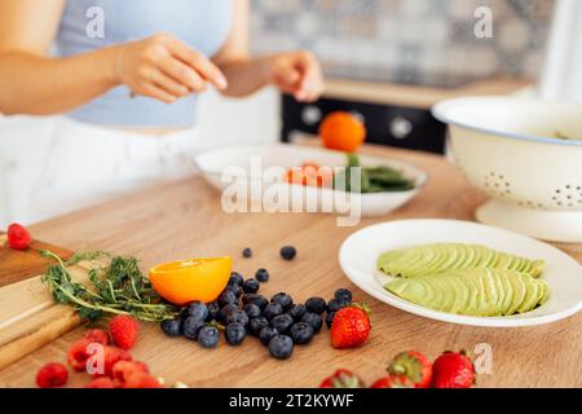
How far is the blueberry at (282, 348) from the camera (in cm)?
68.5
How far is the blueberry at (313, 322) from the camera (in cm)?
74.5
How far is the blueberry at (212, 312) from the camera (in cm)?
75.2
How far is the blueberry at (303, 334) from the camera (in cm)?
71.7
